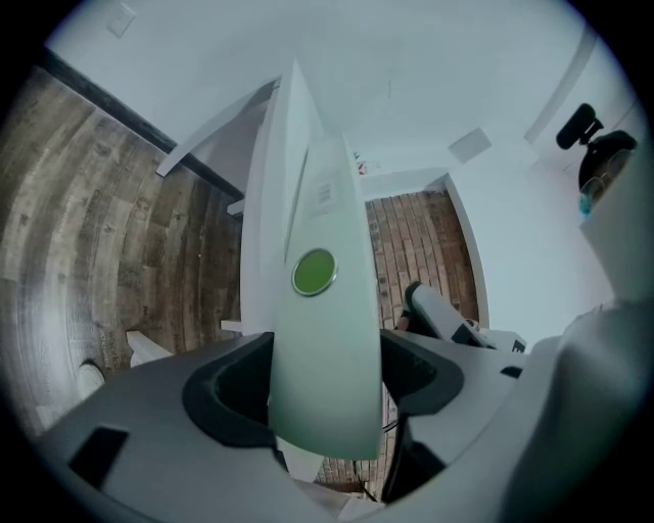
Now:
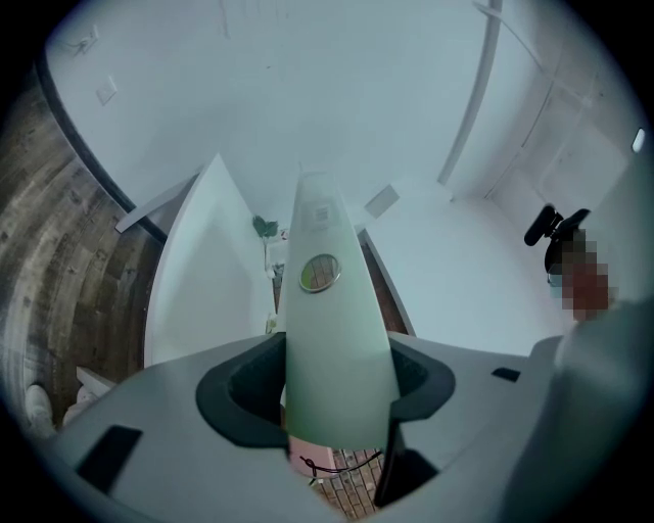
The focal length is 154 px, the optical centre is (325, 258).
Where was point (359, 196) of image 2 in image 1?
[445, 134]
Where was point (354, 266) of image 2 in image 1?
moved
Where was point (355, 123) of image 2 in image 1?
[456, 50]
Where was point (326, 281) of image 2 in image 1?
moved
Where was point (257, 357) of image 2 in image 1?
on the gripper
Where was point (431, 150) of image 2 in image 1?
out of view
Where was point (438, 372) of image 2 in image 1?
on the gripper
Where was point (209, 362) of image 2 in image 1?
on the gripper
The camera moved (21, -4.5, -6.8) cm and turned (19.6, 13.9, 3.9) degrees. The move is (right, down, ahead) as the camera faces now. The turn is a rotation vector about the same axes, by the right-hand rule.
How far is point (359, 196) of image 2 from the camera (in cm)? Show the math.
In image 1: (445, 134)
Lens distortion: too large to triangulate
Estimated depth ~ 99.1 cm
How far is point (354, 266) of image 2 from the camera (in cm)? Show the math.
In image 1: it moved, so can't triangulate
Estimated depth ~ 12.1 cm
